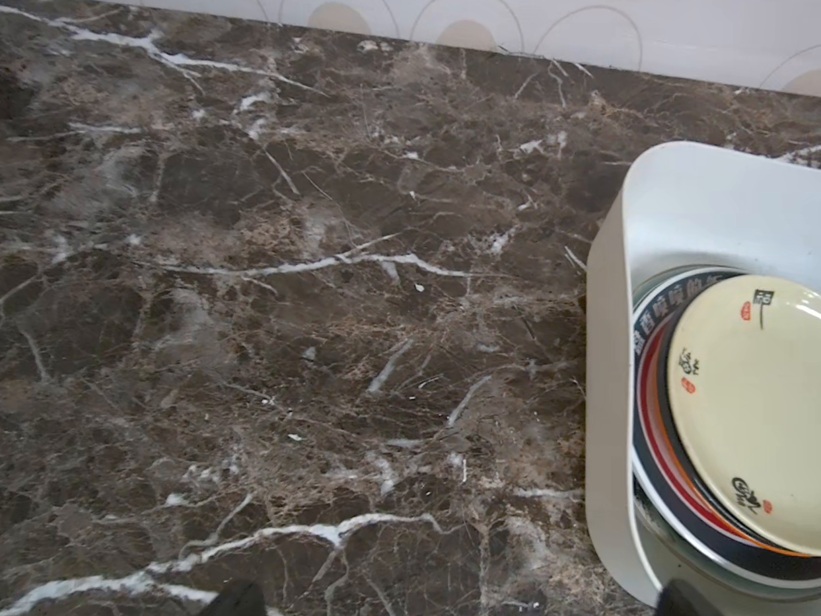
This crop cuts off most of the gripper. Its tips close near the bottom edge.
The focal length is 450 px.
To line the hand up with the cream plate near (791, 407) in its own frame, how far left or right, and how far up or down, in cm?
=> right: 21 centimetres, then down: 6 centimetres
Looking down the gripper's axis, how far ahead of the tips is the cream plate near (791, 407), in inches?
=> about 7 inches
